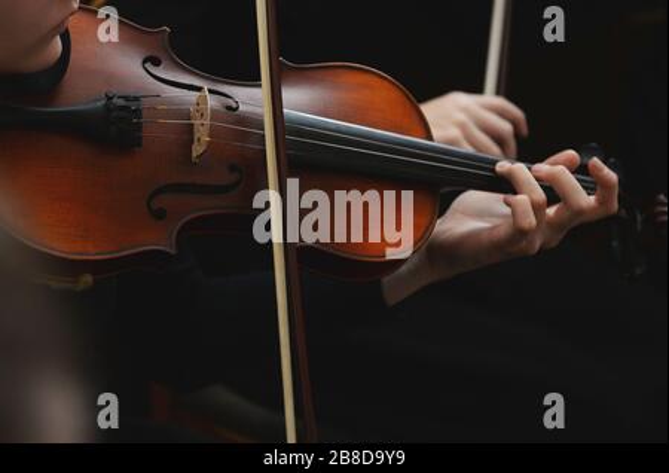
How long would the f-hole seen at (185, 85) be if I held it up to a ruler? About 6.4 centimetres
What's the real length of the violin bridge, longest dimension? About 4.4 centimetres
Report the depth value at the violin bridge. About 85.3 centimetres
